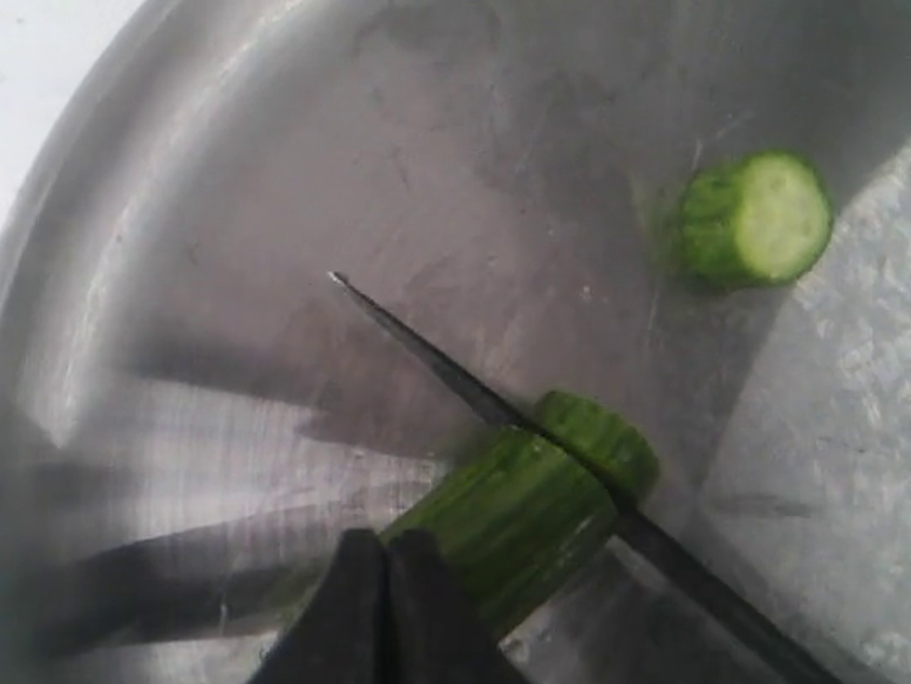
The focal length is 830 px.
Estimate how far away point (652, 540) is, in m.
0.160
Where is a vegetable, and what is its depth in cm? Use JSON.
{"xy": [514, 511], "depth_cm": 12.7}
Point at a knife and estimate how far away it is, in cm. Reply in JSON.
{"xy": [426, 362], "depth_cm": 15.3}
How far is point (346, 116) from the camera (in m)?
0.154
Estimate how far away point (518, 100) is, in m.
0.161
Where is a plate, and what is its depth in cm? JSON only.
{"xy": [173, 206], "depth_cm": 14.7}
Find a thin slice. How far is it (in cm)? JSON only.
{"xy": [604, 438], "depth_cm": 13.4}
